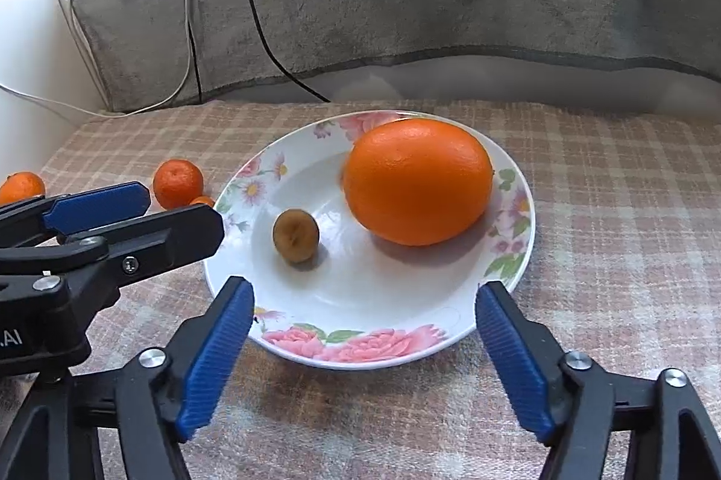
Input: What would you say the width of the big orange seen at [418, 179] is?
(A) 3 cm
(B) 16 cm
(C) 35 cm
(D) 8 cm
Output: (D)
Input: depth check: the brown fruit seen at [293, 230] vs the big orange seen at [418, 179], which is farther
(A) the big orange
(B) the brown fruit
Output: (B)
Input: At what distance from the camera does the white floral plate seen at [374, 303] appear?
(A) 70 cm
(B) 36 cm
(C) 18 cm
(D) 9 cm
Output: (C)
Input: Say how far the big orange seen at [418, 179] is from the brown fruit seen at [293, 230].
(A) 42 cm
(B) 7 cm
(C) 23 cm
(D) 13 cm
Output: (B)
